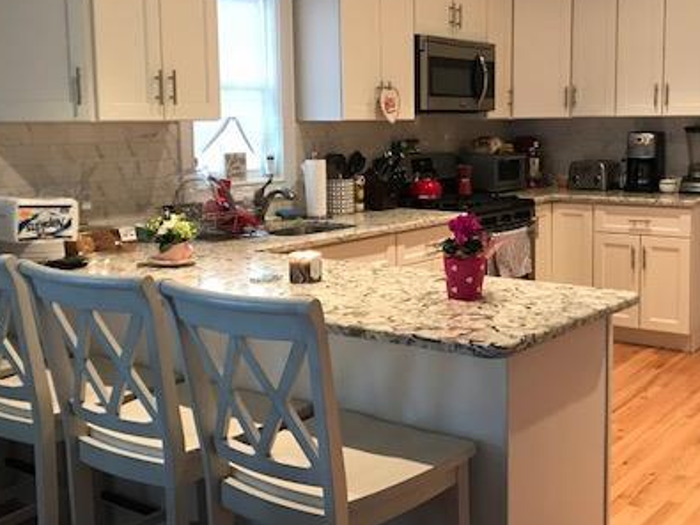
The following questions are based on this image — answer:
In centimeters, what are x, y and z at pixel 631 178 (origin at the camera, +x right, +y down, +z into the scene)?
(177, -53, 575)

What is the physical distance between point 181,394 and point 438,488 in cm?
88

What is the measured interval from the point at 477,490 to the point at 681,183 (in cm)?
384

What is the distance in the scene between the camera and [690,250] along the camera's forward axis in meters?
5.22

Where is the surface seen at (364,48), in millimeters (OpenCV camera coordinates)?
(71, -1056, 4615)

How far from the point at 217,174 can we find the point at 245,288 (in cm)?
171

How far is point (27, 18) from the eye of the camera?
338cm

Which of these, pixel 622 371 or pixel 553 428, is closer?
pixel 553 428

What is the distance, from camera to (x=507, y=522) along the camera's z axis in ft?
7.32

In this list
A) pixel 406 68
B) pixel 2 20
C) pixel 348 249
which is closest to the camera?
pixel 2 20

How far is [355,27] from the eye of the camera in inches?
179

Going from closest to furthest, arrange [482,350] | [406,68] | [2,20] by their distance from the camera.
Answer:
[482,350] < [2,20] < [406,68]

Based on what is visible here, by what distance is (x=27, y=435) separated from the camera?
102 inches

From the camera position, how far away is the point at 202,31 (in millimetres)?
3803

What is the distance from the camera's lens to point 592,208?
218 inches

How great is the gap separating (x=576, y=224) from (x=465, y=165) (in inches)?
30.5

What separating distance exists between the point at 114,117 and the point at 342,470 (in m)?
2.04

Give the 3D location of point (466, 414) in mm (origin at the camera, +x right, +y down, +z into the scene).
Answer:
(280, 361, 2236)

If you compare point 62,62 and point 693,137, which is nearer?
point 62,62

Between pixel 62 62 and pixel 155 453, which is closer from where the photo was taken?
pixel 155 453

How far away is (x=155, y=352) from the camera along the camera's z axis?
2.15m

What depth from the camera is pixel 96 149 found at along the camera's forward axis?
3.89 m

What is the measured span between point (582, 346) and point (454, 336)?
0.52 m
